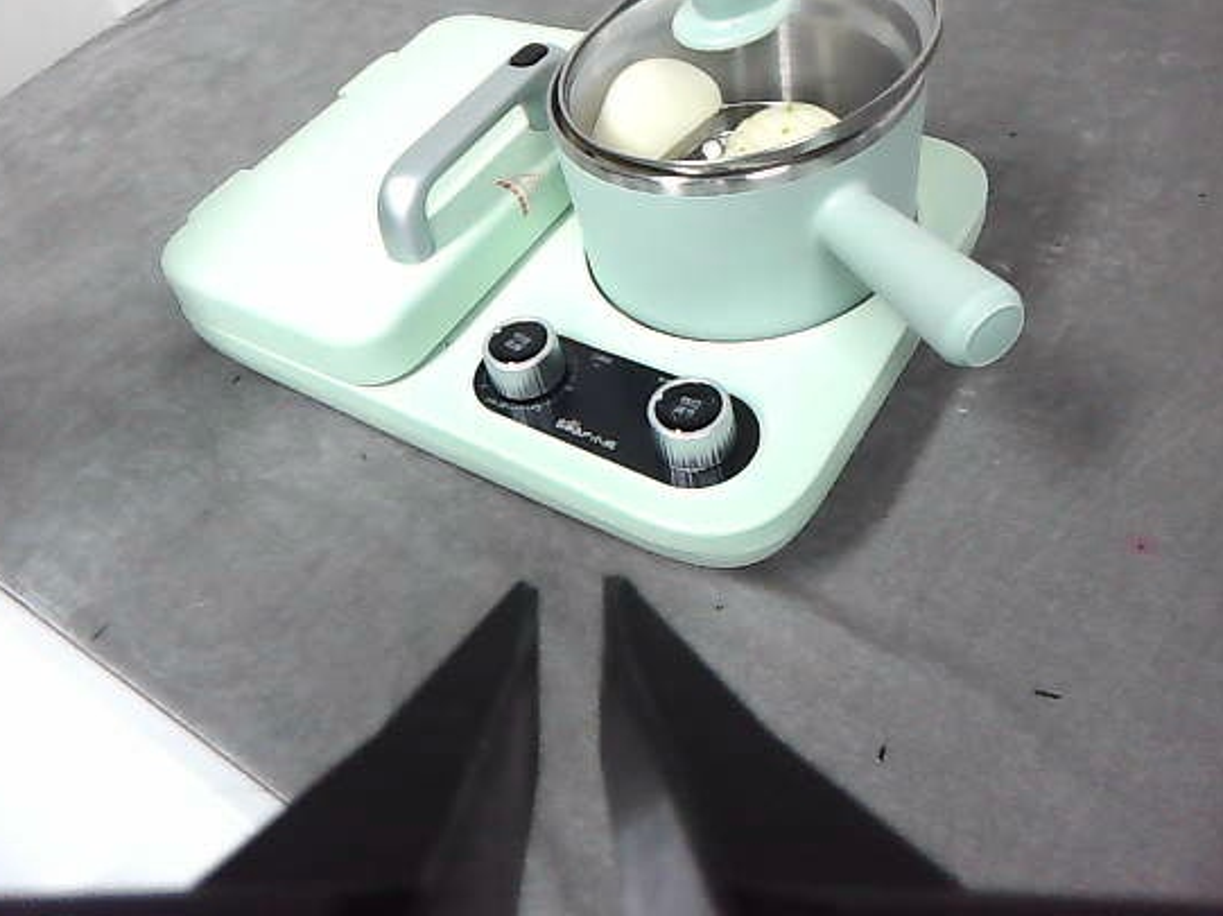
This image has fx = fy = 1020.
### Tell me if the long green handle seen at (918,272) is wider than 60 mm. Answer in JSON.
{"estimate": false}

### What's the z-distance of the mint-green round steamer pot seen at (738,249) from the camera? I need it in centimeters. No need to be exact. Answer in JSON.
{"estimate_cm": 40}

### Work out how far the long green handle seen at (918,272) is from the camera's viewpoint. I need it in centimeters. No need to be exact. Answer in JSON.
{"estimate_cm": 35}

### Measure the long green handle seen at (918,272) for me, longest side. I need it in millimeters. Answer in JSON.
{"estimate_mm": 87}

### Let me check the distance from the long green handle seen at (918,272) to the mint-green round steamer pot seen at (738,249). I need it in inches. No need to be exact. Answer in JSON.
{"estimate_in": 3}

